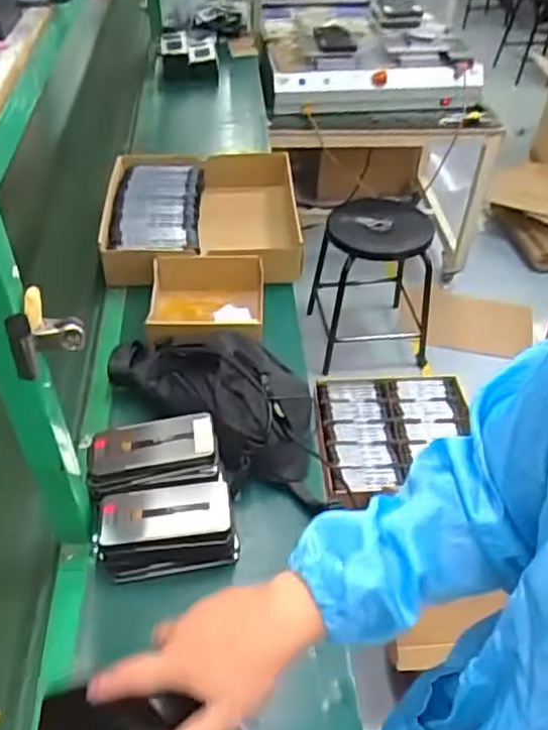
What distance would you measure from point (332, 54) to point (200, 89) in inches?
20.88

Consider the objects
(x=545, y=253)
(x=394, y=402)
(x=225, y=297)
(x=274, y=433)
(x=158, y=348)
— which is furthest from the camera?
(x=545, y=253)

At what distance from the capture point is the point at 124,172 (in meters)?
1.349

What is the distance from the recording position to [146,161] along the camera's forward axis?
140.6cm

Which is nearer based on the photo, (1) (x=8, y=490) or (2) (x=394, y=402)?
(1) (x=8, y=490)

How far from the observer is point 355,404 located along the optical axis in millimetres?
1618

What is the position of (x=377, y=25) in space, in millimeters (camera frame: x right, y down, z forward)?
(372, -1228, 2468)

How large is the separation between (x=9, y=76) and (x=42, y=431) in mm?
413

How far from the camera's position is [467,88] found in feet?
7.555

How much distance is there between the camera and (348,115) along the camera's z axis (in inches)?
86.57

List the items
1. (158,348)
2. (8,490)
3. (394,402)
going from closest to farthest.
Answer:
(8,490) < (158,348) < (394,402)

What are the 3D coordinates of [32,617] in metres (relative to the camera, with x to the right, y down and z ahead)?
(-0.292, 0.306, 0.735)

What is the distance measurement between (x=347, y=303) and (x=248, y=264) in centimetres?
128.6

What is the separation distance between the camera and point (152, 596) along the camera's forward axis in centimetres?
75.7

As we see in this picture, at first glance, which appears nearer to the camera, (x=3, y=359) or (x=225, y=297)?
(x=3, y=359)

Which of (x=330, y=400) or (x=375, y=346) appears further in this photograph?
(x=375, y=346)

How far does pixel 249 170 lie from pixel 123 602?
3.334ft

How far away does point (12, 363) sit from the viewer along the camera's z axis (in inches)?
22.39

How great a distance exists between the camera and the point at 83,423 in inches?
40.47

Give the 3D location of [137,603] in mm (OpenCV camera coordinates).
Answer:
(-167, 292, 751)

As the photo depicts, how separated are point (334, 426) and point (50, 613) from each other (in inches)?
36.78

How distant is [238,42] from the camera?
2.348 metres

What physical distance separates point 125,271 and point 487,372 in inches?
59.77
